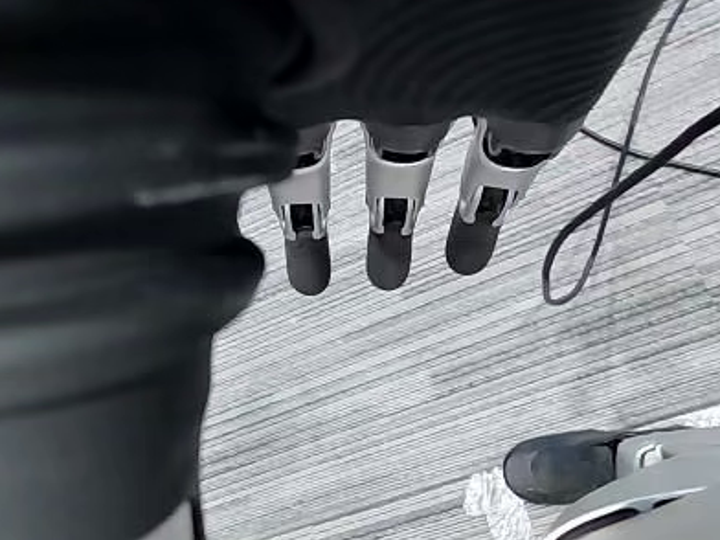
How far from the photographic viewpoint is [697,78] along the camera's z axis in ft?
1.869

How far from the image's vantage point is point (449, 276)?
60.4cm

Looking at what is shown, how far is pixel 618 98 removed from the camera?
586 mm

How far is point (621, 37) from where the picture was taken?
0.227ft

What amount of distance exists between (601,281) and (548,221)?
8.2 centimetres

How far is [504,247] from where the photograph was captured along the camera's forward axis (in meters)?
0.593

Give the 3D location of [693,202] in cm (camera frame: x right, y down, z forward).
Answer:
(32.6, -6.5, 55.2)

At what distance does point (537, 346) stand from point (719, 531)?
434 mm

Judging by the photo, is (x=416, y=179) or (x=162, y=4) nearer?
(x=162, y=4)

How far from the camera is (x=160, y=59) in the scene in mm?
44

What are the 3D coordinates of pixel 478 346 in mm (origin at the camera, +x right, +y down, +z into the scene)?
(124, 81, 581)

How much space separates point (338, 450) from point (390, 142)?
0.543 metres

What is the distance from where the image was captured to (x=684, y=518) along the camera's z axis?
0.151m

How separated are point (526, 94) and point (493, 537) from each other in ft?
1.849

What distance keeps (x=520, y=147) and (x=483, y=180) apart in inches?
1.07

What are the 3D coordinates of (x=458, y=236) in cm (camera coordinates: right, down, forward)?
(2.8, -1.0, 16.0)

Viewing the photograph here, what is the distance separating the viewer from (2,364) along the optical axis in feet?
0.144

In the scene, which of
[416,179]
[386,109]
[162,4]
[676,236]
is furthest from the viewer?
[676,236]

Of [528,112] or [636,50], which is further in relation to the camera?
[636,50]

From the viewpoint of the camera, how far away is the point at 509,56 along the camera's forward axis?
0.066m

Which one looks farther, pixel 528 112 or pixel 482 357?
pixel 482 357

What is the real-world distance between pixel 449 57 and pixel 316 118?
0.055 ft

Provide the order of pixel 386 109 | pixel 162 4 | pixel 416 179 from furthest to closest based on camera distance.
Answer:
pixel 416 179 > pixel 386 109 > pixel 162 4
